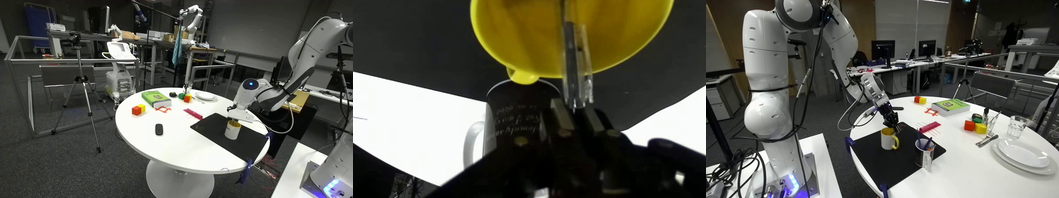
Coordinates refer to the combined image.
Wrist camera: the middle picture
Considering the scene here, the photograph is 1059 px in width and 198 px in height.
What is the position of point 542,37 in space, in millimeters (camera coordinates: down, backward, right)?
(-34, -174, 7)

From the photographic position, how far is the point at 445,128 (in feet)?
1.408

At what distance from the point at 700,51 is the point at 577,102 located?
0.697 feet

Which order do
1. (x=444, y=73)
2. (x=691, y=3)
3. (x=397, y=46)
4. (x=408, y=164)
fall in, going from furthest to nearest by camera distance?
(x=408, y=164)
(x=444, y=73)
(x=397, y=46)
(x=691, y=3)

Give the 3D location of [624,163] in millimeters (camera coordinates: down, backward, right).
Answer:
(21, -108, 31)

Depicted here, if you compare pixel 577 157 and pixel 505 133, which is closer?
pixel 577 157

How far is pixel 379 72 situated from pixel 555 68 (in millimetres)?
227

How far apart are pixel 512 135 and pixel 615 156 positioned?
183 millimetres

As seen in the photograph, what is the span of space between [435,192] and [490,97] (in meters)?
0.250

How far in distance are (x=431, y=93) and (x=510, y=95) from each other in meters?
0.100

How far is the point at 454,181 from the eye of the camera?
99 millimetres

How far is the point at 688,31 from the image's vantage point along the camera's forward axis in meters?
0.285

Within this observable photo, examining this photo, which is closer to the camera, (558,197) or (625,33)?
(558,197)

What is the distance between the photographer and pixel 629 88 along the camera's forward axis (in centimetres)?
35.7

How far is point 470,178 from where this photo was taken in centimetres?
10.0

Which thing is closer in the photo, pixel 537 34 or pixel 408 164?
pixel 537 34

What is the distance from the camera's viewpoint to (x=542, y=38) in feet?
0.570

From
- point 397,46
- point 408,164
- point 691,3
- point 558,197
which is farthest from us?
point 408,164

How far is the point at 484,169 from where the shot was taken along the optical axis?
105 millimetres

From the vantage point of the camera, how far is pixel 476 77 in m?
0.330

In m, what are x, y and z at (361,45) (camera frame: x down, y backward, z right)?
(-0.049, -0.284, -0.154)

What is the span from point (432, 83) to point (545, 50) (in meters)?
0.203

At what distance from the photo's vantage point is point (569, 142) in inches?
4.76
